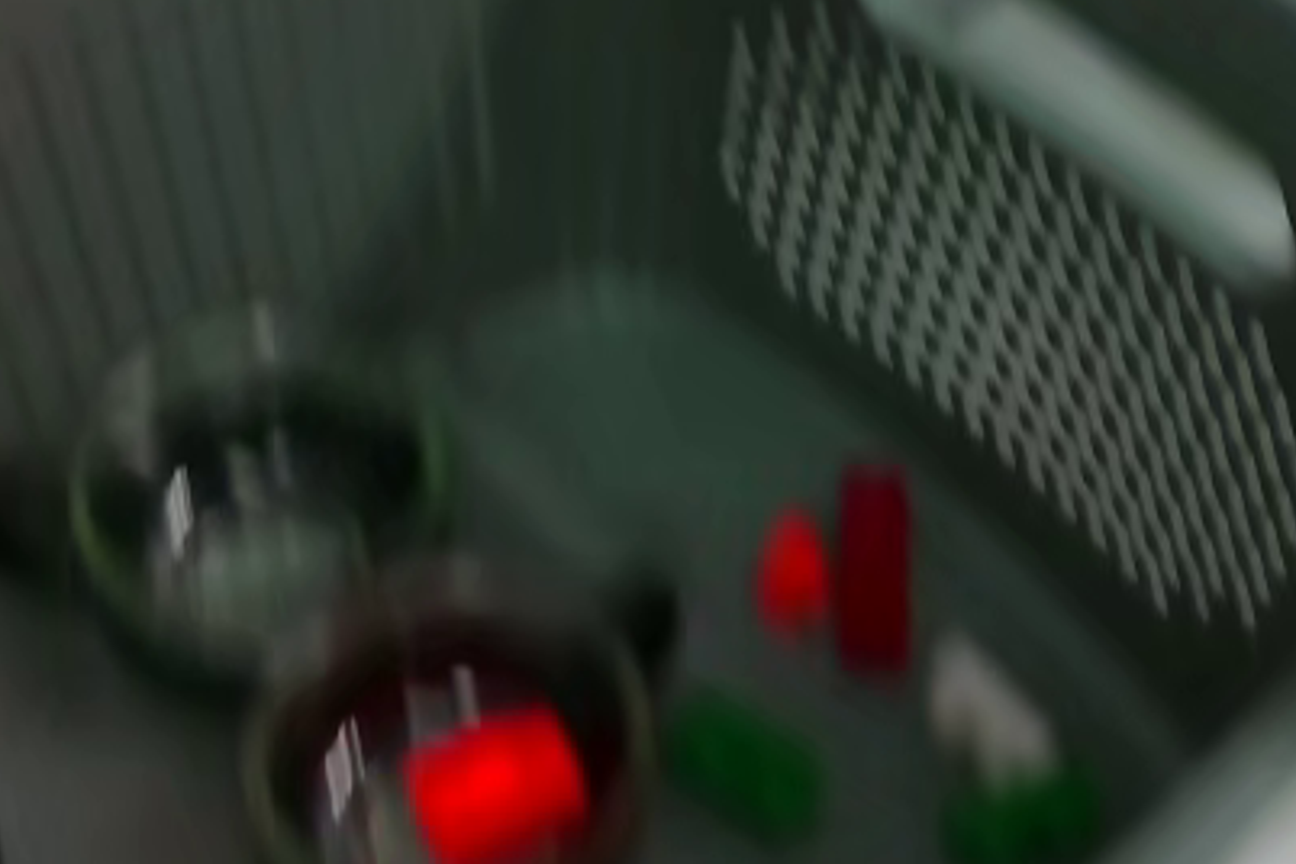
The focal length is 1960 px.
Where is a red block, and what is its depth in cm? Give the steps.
Location: (875, 530)
Endpoints: (873, 469), (873, 672)
Apparent size = 672 - 469 = 203 px
True size ≈ 4.9 cm
Distance from the camera = focal length × true size / apparent size = 1960 × 4.9 / 203 = 47.3 cm
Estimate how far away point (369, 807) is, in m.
0.39
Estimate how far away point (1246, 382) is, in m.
0.38
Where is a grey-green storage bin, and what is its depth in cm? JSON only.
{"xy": [430, 11], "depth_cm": 41.9}
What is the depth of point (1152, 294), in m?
0.39
